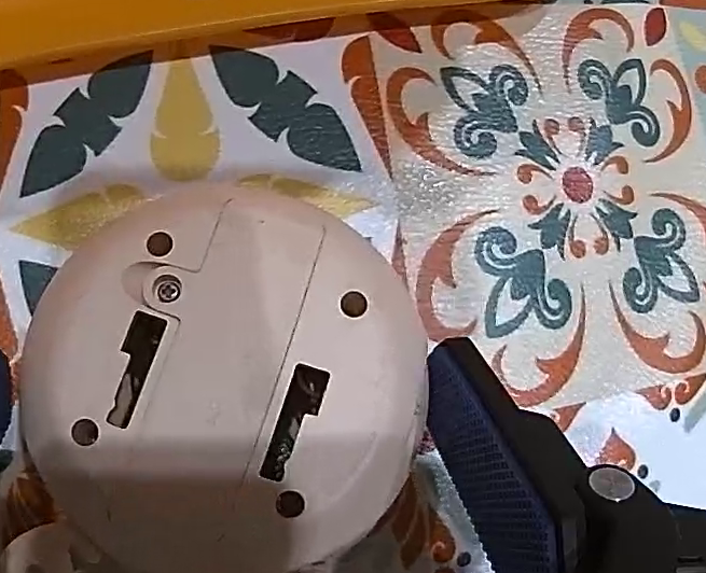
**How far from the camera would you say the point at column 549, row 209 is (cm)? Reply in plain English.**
In this image, the depth of the point at column 549, row 209 is roughly 15.3 cm.

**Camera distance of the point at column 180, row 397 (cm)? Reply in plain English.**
Measured from the camera, the point at column 180, row 397 is 10.0 cm away.

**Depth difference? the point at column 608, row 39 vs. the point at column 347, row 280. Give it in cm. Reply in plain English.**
Compared with the point at column 347, row 280, the point at column 608, row 39 is farther from the lens by 5.3 cm.

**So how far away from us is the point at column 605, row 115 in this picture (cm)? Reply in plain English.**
From the look of it, the point at column 605, row 115 is 15.9 cm from the camera.

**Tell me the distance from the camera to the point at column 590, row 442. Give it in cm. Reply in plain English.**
The point at column 590, row 442 appears at a camera distance of 14.4 cm.

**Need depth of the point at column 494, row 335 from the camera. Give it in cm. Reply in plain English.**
The estimated depth of the point at column 494, row 335 from the camera is 14.5 cm.

